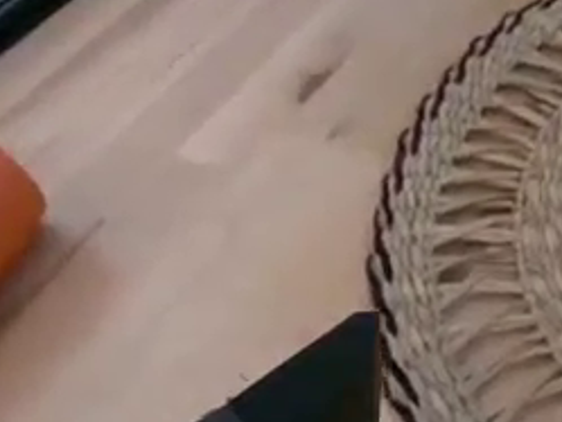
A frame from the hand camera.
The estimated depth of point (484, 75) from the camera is 34.8 centimeters.
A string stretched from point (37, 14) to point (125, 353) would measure 29.3 centimeters.
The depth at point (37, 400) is 32.2 centimeters.
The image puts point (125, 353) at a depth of 32.2 centimeters.
